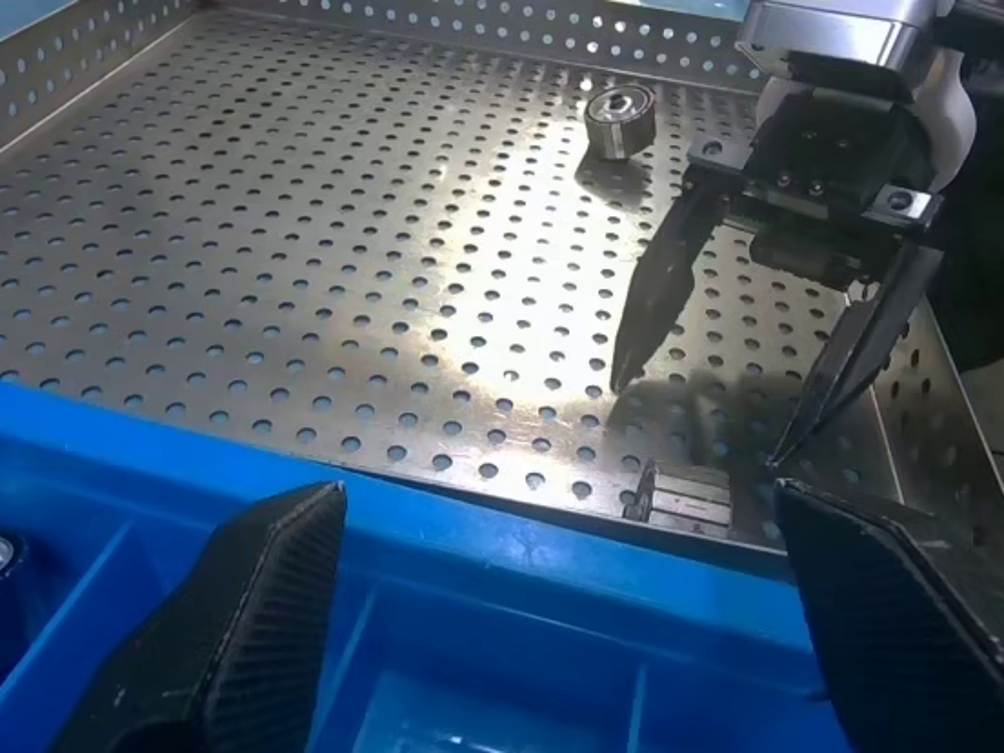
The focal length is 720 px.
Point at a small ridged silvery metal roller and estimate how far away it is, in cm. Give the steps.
Pixel: (621, 113)
Edge pixels: (586, 125), (654, 120)
Span in pixels = sqrt((654 - 586)^2 + (125 - 120)^2) = 68 px
True span ≈ 3.6 cm
Distance = focal length * true span / span in pixels = 720 * 3.6 / 68 = 38.1 cm
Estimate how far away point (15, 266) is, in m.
0.295
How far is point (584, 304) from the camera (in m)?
0.302
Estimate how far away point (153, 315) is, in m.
0.281
